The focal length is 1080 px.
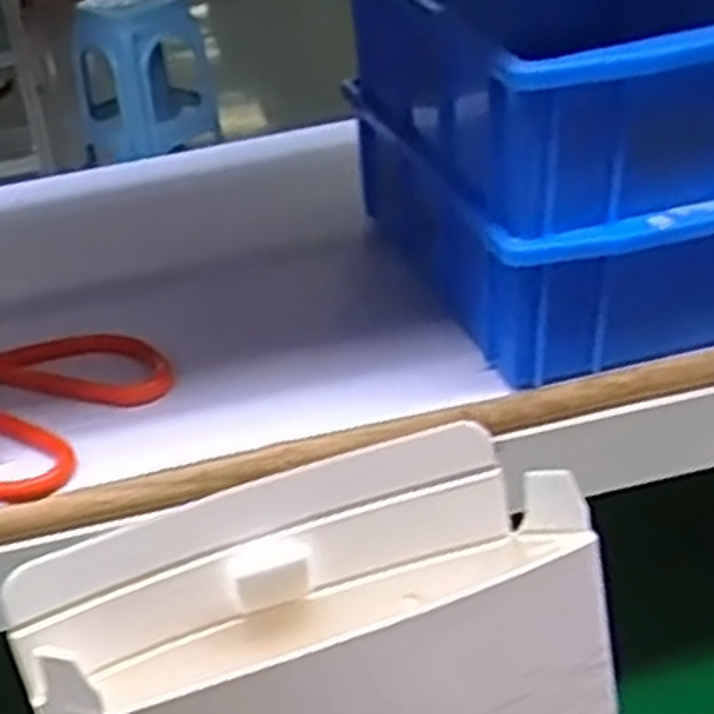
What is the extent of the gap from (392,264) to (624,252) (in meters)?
0.17

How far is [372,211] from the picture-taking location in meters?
0.54

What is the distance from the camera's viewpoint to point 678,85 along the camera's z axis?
356mm

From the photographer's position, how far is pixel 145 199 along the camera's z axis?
1.892 ft

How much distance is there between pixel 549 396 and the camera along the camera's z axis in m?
0.41

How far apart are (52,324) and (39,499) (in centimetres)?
24.9

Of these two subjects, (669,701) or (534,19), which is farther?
(669,701)

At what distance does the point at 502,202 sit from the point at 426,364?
0.597 ft

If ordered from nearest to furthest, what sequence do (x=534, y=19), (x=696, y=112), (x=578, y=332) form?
(x=696, y=112), (x=578, y=332), (x=534, y=19)

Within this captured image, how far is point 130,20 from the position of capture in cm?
277.8

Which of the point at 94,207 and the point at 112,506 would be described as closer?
the point at 112,506

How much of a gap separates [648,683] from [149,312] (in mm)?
375

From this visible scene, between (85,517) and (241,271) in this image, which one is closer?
(85,517)

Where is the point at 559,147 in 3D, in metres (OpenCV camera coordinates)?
(0.063, -0.065, 0.356)

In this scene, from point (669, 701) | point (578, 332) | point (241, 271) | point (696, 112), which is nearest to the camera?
point (696, 112)

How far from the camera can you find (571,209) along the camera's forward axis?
1.215 feet

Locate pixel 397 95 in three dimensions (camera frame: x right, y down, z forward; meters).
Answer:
(0.015, -0.107, 0.462)

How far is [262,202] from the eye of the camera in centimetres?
55.9

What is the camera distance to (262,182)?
555 mm

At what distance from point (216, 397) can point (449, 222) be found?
22.4 cm

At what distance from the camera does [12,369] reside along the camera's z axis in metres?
0.43

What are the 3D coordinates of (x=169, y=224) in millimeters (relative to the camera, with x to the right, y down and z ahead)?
(-101, -70, 578)
